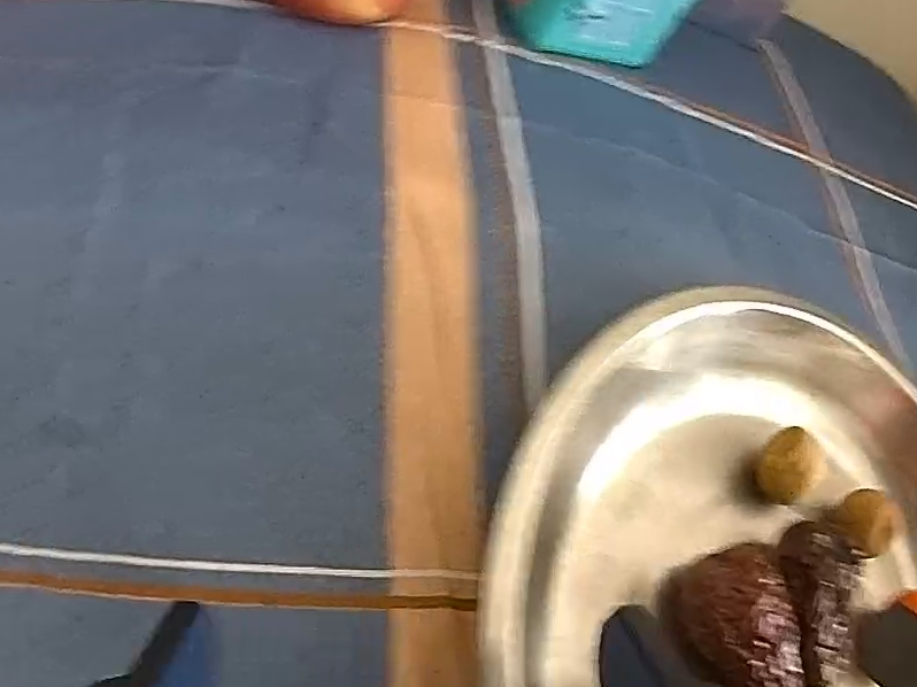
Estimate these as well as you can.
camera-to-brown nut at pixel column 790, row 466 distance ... 0.207 m
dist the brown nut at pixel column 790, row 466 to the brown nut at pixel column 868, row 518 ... 0.041 m
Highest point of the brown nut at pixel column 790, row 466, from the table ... 0.019 m
